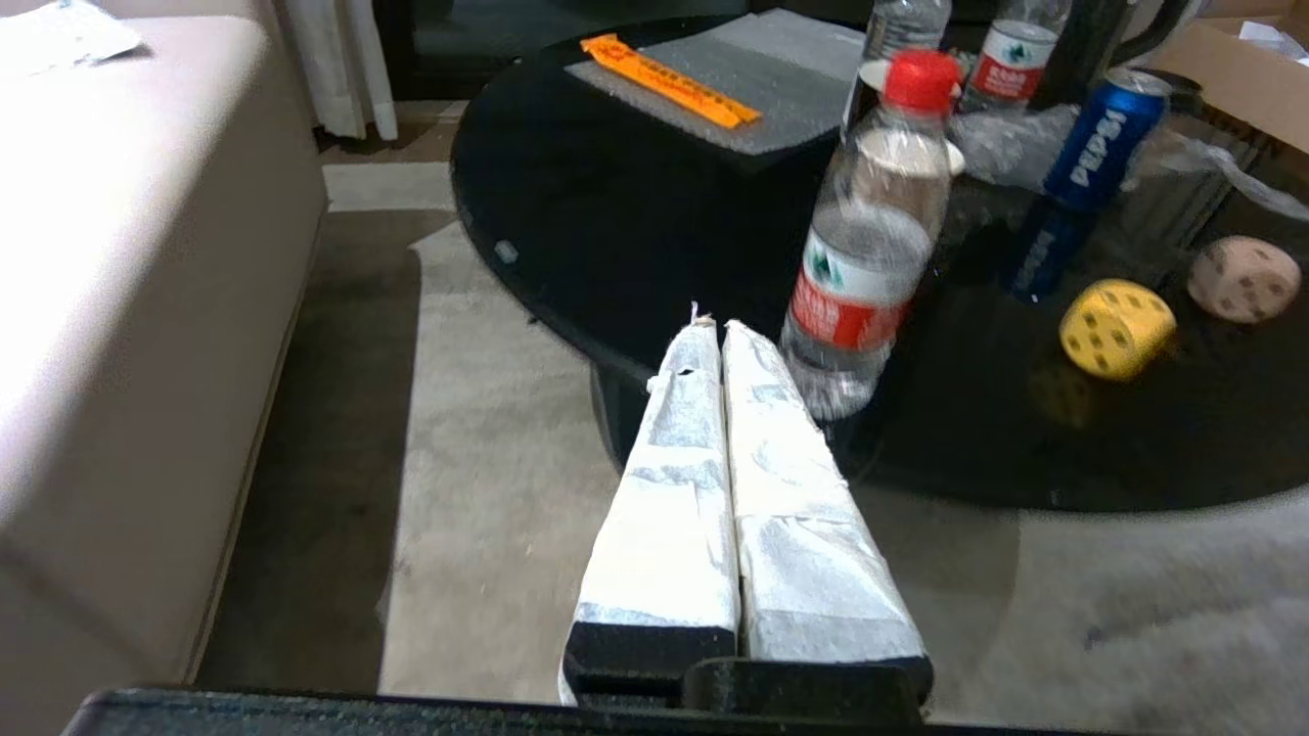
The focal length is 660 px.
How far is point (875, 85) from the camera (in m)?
0.586
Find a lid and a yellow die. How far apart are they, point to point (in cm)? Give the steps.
Lid: at (924, 70), depth ≈ 29.0 cm
Yellow die: at (1120, 323), depth ≈ 44.5 cm
Gap across the image ≈ 21.9 cm
Depth gap = 44.5 − 29.0 = 15.5 cm
Straight-line distance = √(gap across the image² + depth gap²) = √(21.9² + 15.5²) = 26.8 cm
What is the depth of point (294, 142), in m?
0.897
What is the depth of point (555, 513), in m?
0.866
